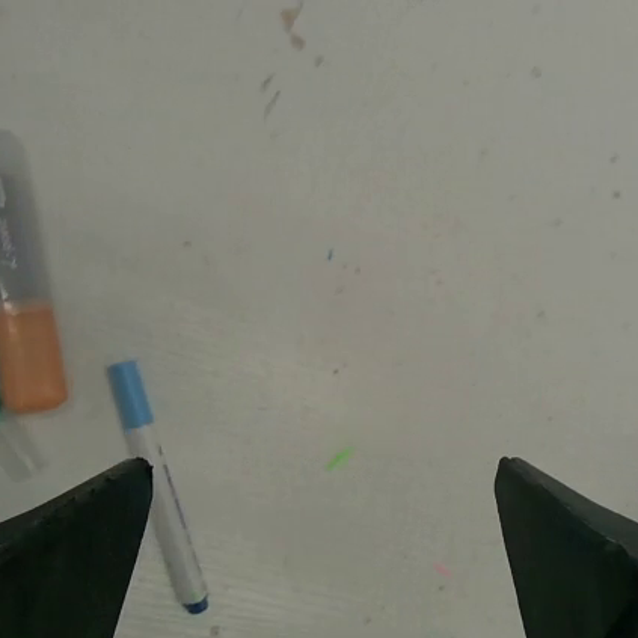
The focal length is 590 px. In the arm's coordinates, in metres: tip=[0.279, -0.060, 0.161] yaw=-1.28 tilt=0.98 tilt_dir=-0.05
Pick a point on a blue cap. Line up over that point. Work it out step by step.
Blue cap: at (125, 376)
Going straight down, the gripper lands at: (194, 434)
Offset right in the picture ~ -0.032 m
Offset up in the picture ~ 0.027 m
Picture right, in the arm's axes = (cos(yaw), sin(yaw)) = (cos(-1.28), sin(-1.28)) = (0.287, -0.958)
Picture up, in the arm's axes = (-sin(yaw), cos(yaw)) = (0.958, 0.287)
Move = offset right * picture right + offset up * picture up = -0.032 * (0.287, -0.958) + 0.027 * (0.958, 0.287) = (0.017, 0.038) m
Target = tip + move = (0.279, -0.060) + (0.017, 0.038) = (0.296, -0.022) m
Distance to move = sqrt(0.017**2 + 0.038**2) = 0.042 m
Lined up to begin with (within 0.02 m)? 0.042 >= 0.02, so no
